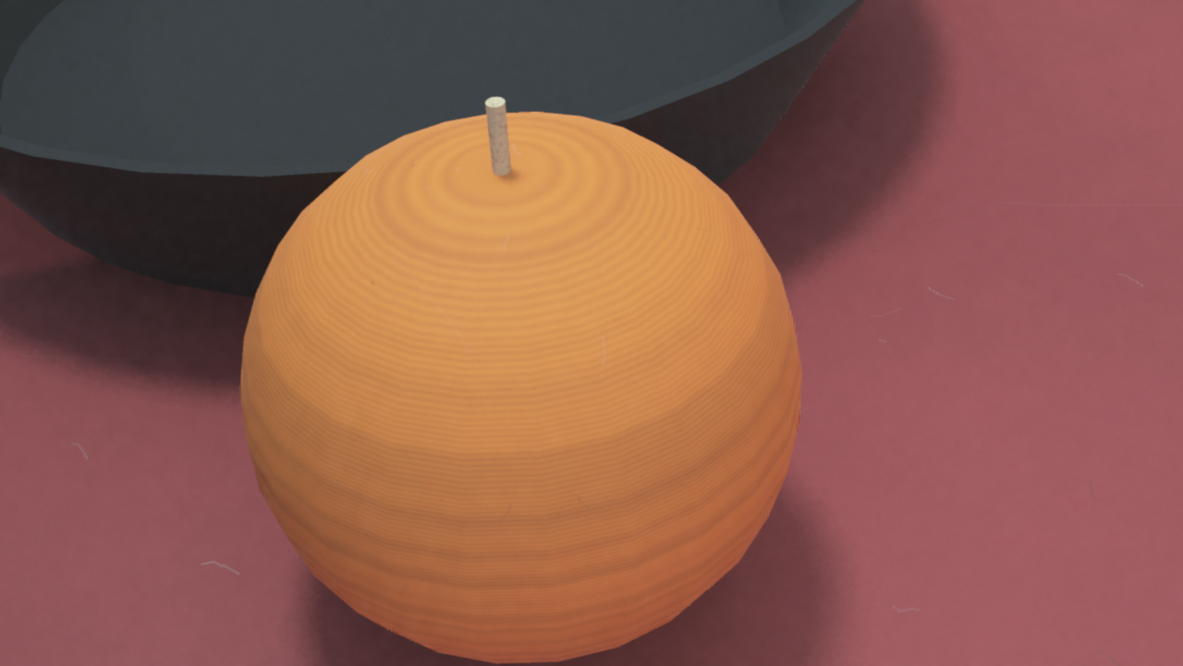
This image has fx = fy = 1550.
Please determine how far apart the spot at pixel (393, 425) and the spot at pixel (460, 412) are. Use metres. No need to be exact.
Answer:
0.01 meters
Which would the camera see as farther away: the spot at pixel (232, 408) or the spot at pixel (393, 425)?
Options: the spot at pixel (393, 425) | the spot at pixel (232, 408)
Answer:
the spot at pixel (232, 408)
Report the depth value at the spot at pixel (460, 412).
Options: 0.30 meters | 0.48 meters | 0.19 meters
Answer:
0.19 meters
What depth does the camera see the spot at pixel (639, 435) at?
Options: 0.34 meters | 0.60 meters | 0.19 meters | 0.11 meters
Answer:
0.19 meters
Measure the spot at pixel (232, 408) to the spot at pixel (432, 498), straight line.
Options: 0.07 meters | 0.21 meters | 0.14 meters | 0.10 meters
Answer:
0.10 meters
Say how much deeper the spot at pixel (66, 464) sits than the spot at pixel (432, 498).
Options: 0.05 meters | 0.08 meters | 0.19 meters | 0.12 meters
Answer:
0.08 meters
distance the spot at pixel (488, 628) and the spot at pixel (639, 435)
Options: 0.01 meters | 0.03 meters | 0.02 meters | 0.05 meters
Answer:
0.03 meters
